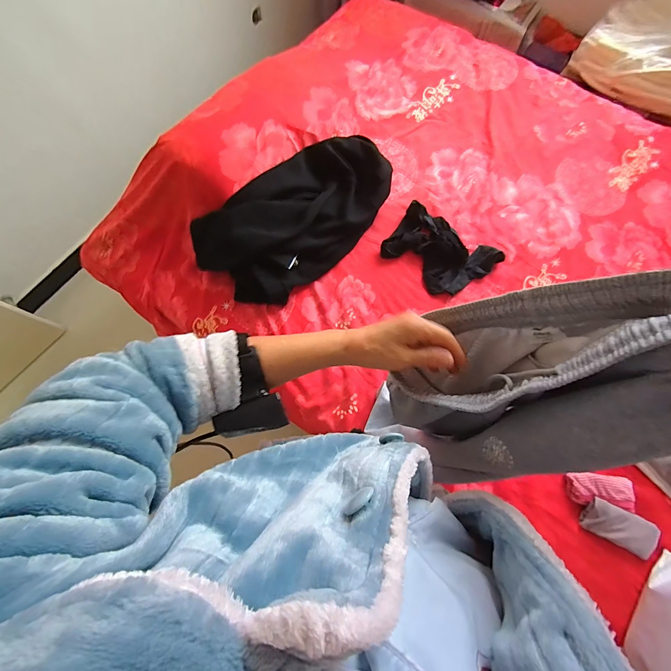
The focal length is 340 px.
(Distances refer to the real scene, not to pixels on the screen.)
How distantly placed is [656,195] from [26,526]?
1.616 meters

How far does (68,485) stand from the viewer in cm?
18.4

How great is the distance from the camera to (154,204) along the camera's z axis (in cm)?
102.2

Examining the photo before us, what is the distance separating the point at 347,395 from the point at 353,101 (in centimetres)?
104.1

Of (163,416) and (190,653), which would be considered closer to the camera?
(190,653)

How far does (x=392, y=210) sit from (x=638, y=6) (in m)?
1.225

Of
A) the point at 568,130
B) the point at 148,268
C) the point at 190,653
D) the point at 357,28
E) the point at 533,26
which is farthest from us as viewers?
the point at 533,26

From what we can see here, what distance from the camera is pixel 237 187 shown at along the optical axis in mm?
975

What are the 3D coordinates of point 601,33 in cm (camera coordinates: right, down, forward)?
(97.0, -109.9, 123.2)

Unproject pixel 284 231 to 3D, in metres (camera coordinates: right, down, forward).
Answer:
(-0.143, -0.291, 0.942)

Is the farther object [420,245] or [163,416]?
[420,245]

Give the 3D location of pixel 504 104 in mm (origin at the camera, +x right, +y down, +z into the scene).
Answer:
(616, -843, 1235)

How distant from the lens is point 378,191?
104.3 centimetres

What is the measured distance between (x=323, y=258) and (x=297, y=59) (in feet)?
2.646

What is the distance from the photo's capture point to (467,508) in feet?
1.047

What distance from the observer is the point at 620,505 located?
2.650 ft

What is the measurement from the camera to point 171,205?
99.7 centimetres

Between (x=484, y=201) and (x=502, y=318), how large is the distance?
91.3 centimetres

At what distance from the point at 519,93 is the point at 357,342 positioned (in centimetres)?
142.9

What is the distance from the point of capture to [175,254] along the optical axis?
104.1 centimetres

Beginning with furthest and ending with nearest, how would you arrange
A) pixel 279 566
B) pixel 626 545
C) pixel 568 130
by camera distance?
pixel 568 130 > pixel 626 545 > pixel 279 566

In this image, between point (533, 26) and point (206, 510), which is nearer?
point (206, 510)

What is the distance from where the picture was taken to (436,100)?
4.161 feet
